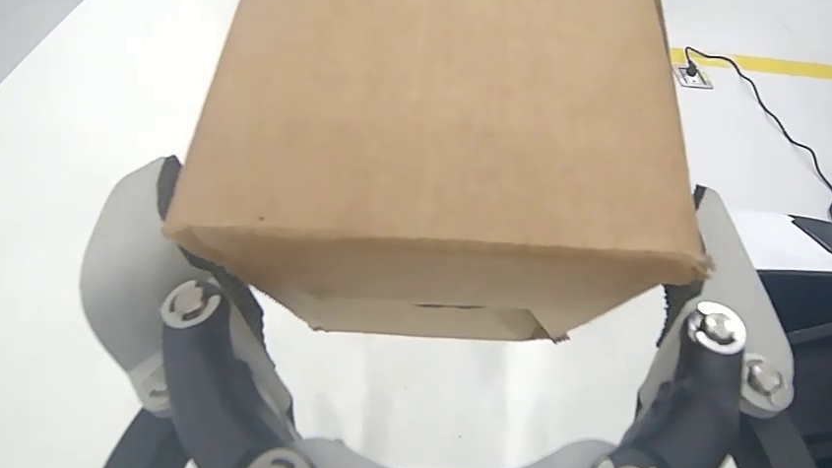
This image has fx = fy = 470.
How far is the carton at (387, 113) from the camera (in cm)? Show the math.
Actual size ~ 8.6 cm
Edge pixels: (204, 104), (682, 129)
Size in the image = sqrt((682 - 204)**2 + (129 - 104)**2) = 479 px
Depth = focal length * actual size / size in the image = 470 * 8.6 / 479 = 8.4 cm
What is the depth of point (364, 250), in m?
0.08
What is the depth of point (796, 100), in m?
1.67
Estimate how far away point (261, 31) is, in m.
0.09
